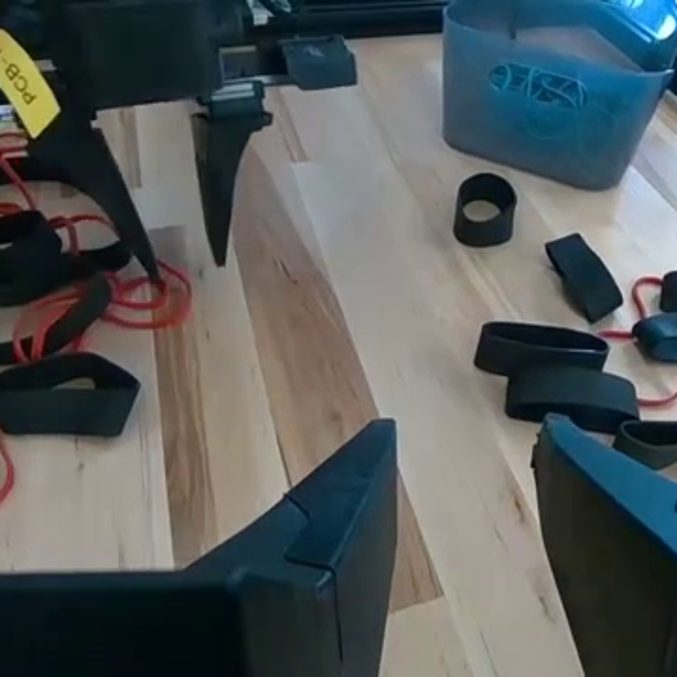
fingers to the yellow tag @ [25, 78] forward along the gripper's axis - 13.9 cm
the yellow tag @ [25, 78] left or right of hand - left
